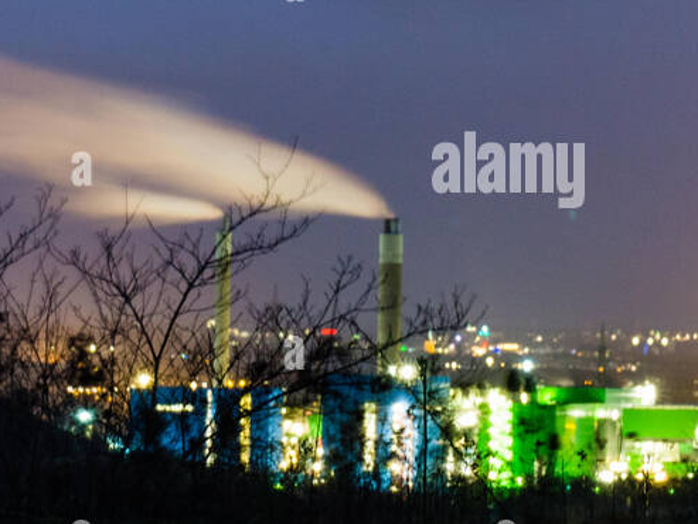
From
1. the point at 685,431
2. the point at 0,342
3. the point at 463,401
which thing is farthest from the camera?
the point at 685,431

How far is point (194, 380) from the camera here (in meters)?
10.8

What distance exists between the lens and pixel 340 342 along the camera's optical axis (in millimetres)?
11015

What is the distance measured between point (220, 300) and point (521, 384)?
2.96 m

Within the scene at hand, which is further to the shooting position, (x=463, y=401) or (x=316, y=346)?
(x=463, y=401)

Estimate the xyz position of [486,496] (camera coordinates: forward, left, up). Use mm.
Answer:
(10436, -1040, -1776)

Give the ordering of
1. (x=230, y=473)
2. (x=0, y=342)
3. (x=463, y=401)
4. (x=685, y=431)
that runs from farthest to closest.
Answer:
(x=685, y=431), (x=463, y=401), (x=0, y=342), (x=230, y=473)

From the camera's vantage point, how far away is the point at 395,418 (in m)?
14.5

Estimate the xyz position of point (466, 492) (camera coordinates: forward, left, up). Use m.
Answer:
(10.53, -0.90, -1.76)

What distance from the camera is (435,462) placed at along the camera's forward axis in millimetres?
12097

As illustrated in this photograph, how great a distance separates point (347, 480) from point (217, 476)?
966mm

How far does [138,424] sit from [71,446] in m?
1.12

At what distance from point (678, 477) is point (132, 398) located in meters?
5.43

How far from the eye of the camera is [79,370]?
11458 mm

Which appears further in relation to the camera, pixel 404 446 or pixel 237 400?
pixel 404 446

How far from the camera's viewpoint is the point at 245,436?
41.0 ft

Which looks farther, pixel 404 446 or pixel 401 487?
pixel 404 446

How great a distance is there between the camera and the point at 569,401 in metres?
51.5

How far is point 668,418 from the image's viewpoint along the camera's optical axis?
2116 inches

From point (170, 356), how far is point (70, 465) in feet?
5.60

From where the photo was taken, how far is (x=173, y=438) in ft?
35.4

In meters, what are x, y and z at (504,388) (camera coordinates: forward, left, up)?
(13.16, -1.49, -1.22)

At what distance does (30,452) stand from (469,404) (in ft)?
16.2
